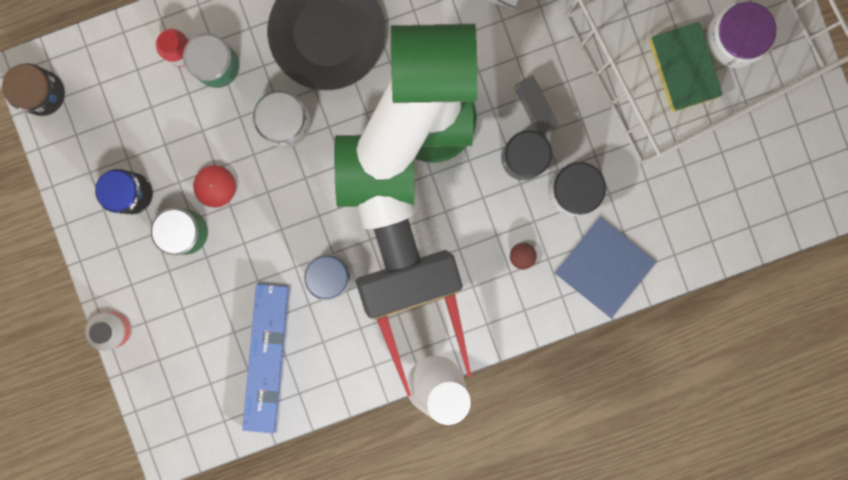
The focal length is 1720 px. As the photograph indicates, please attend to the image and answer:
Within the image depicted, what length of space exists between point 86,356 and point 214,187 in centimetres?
97.6

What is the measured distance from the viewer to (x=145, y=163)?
2493mm

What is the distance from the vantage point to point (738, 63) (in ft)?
7.975

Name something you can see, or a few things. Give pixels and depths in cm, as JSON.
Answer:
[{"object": "can", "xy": [577, 189], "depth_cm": 238.2}, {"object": "box", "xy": [265, 358], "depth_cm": 245.7}]

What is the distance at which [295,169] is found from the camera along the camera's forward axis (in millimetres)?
2493

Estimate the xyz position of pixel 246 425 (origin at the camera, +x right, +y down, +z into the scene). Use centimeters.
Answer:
(-25.4, 26.6, 245.7)

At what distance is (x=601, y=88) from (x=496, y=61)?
0.157 metres

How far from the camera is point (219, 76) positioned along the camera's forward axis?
2.374 m

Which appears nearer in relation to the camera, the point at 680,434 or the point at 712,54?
the point at 712,54

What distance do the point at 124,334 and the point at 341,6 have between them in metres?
0.565

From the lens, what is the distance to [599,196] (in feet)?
7.816

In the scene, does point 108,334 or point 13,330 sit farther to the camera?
point 13,330

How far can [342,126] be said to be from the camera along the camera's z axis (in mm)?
2493

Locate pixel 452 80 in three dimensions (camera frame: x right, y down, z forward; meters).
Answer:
(0.034, -0.192, 2.067)

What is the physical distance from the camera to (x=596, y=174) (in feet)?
7.817

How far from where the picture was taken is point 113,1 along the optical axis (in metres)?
3.297

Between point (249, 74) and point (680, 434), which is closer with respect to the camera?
point (249, 74)

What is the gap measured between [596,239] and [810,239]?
0.311 meters
